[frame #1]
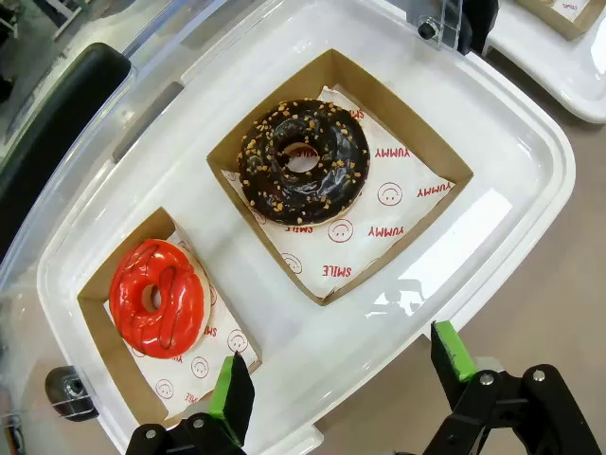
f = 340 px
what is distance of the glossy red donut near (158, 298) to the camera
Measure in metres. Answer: 0.258
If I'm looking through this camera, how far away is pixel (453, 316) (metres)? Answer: 0.200
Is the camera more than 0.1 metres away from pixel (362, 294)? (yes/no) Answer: Yes
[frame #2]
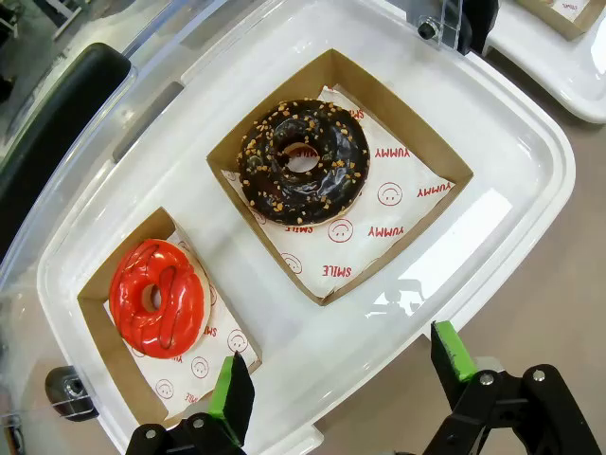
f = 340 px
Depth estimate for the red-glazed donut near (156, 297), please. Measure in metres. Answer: 0.258
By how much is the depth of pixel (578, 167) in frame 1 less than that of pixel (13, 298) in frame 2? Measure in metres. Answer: 0.119
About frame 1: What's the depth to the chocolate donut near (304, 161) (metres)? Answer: 0.234
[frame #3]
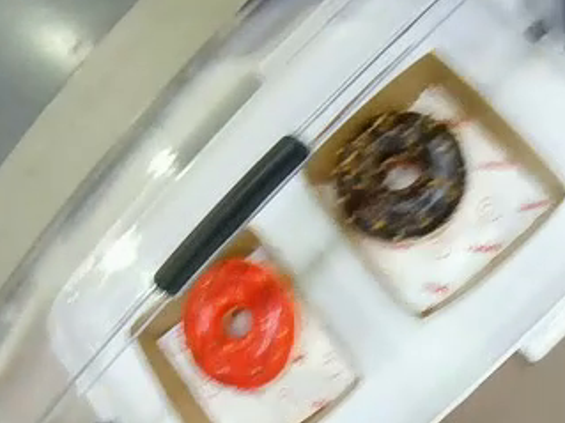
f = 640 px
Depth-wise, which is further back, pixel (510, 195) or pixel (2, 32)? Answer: pixel (2, 32)
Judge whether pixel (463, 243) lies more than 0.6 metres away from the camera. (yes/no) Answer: No
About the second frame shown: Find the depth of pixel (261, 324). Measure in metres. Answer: 0.239
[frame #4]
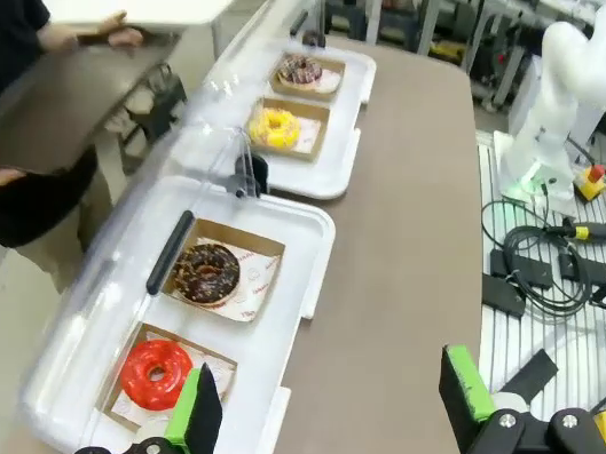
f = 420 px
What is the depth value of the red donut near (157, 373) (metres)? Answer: 0.482
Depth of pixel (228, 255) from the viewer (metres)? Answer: 0.568
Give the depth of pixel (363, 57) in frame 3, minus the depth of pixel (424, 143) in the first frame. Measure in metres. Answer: 0.262
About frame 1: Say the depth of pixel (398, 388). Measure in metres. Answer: 0.225
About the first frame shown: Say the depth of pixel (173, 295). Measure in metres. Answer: 0.233
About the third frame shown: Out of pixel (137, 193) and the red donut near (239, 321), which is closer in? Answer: pixel (137, 193)
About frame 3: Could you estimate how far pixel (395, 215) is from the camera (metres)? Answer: 0.429
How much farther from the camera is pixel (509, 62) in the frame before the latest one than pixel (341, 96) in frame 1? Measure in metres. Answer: 0.188
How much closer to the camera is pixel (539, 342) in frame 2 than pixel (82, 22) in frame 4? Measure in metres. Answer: 0.938
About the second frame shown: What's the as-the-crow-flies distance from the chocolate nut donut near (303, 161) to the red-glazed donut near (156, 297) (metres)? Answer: 0.158
